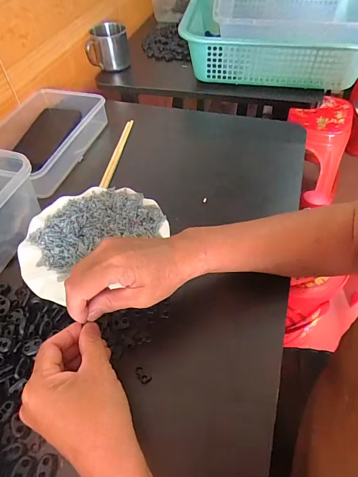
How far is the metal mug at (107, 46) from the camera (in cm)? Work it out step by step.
Endpoints: (107, 21), (107, 72)
Physical size: about 11.9 cm
Size in the image = 72 - 21 = 51 px
Focal length: about 330 px
Depth = focal length * physical size / size in the image = 330 * 11.9 / 51 = 77.0 cm
